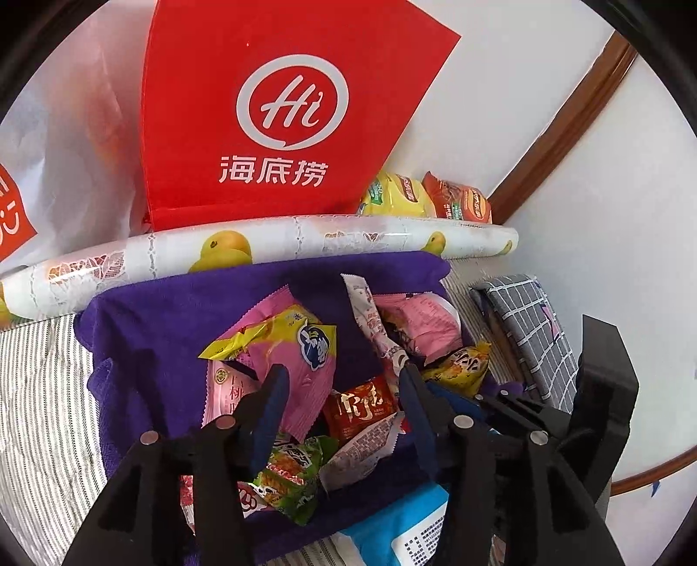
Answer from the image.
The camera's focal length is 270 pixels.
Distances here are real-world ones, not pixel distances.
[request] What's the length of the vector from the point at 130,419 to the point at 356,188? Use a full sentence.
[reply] The distance separating the point at 130,419 and the point at 356,188 is roughly 11.1 inches.
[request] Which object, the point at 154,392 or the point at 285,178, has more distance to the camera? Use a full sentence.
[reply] Of the two, the point at 154,392 and the point at 285,178, the farther is the point at 285,178.
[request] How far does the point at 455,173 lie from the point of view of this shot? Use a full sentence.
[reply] The point at 455,173 has a depth from the camera of 18.1 inches.
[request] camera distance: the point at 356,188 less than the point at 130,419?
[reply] No
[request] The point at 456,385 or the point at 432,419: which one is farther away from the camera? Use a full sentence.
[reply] Between the point at 456,385 and the point at 432,419, the one lying at greater depth is the point at 456,385.
